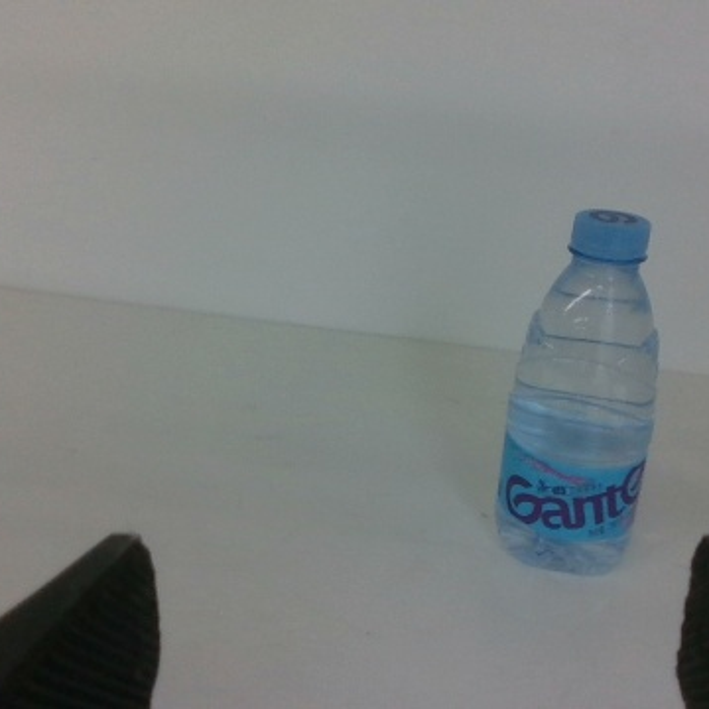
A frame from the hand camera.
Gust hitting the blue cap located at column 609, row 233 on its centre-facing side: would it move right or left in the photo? right
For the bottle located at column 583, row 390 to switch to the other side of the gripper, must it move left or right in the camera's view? left
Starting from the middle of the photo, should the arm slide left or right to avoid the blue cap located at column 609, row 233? left
